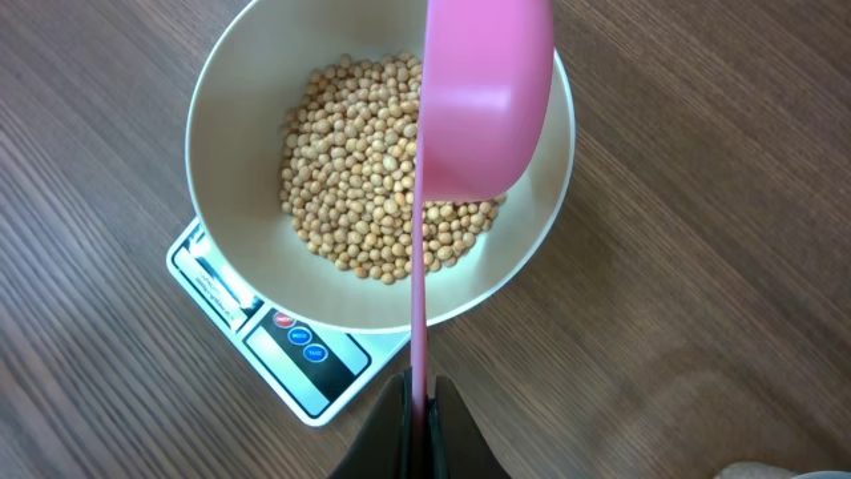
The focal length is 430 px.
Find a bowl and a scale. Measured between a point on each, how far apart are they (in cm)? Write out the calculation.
Bowl: at (287, 37), depth ~ 21.5 cm
Scale: at (317, 363), depth ~ 26.1 cm
Offset across the image ~ 17.7 cm
Depth offset = 26.1 - 21.5 = 4.6 cm
Straight-line distance = sqrt(offset across the image**2 + depth offset**2) = sqrt(17.7**2 + 4.6**2) = 18.3 cm
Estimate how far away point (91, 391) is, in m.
0.293
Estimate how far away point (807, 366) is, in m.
0.251
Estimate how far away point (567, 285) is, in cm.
26.9
